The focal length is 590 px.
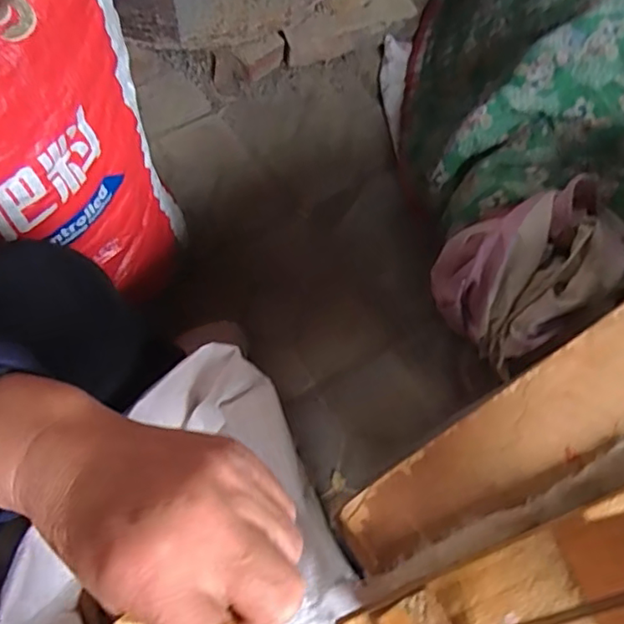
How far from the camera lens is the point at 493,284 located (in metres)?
0.777

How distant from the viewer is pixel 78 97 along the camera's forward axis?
46.1cm

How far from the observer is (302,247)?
2.901 ft

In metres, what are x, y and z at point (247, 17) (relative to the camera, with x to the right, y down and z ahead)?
(-0.115, -0.506, 0.993)

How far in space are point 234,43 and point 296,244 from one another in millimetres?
379

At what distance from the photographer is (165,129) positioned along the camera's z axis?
97.5 centimetres

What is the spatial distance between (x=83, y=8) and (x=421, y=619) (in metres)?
0.463

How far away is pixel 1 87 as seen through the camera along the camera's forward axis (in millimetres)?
377

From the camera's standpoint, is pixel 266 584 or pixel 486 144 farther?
pixel 486 144

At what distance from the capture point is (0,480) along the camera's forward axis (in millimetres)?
228

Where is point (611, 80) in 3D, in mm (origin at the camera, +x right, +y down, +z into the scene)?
(399, -313, 812)

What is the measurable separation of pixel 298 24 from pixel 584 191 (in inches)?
21.82

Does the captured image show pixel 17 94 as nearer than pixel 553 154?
Yes

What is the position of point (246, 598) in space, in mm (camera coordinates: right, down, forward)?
(-24, 99, 203)

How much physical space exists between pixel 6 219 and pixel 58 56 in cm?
13.1

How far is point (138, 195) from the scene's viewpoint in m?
0.619

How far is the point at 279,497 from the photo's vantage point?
24.1 centimetres

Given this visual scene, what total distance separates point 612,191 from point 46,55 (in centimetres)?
72.1

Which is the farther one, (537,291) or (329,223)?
(329,223)

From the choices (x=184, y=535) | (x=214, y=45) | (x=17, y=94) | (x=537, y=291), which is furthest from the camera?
(x=214, y=45)

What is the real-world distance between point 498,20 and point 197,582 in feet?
3.170

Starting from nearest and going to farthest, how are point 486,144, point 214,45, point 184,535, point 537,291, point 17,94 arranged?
point 184,535 < point 17,94 < point 537,291 < point 486,144 < point 214,45

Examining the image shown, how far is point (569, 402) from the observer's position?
0.328 metres
